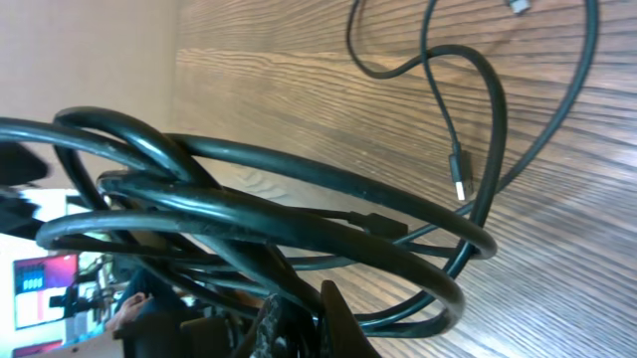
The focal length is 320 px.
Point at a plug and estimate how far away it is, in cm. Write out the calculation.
Position in the image: (461, 157)
Edges: (459, 150), (464, 200)
Size in pixels = √((464 - 459)² + (200 - 150)²) = 50 px
Actual size ≈ 3.3 cm
Depth = focal length × actual size / size in pixels = 320 × 3.3 / 50 = 21.1 cm
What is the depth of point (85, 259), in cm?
247.9
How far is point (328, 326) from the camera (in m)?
0.067
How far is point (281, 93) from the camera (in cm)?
40.5
